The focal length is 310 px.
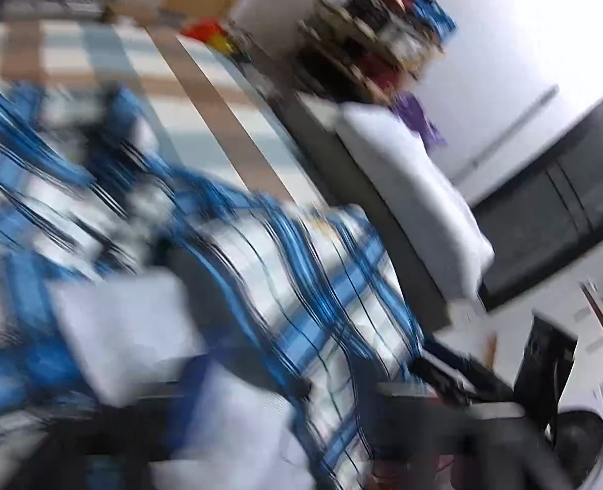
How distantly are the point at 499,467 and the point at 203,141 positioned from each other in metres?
0.307

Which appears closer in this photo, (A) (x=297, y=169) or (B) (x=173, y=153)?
(B) (x=173, y=153)

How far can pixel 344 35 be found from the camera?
3.766 feet

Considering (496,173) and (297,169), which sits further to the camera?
(496,173)

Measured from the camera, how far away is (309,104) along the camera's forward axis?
351 millimetres

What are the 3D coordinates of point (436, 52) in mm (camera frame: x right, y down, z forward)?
(588, -815, 1049)

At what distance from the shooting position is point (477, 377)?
20.1cm

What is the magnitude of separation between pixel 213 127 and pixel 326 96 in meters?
1.159

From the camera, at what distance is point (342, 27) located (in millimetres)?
1134

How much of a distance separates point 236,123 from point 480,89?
1299mm

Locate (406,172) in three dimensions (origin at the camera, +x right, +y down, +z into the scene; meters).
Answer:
(0.104, -0.071, 0.291)

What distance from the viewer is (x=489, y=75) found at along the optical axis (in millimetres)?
1050

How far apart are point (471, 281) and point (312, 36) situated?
4.502ft

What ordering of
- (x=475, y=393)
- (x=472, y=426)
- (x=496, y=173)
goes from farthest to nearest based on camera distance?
(x=496, y=173)
(x=475, y=393)
(x=472, y=426)

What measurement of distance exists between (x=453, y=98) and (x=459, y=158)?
10.85 inches

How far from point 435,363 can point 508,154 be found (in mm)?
1302

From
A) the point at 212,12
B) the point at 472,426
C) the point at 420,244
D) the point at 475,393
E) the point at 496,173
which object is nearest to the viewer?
the point at 472,426

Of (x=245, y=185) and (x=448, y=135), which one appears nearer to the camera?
(x=245, y=185)

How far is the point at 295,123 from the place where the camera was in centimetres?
35.7

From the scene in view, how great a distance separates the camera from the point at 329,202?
334 mm

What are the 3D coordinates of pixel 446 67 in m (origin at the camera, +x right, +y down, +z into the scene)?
(0.669, -0.799, 1.132)

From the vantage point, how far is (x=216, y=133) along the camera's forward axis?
0.898ft

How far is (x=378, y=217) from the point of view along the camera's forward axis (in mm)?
324
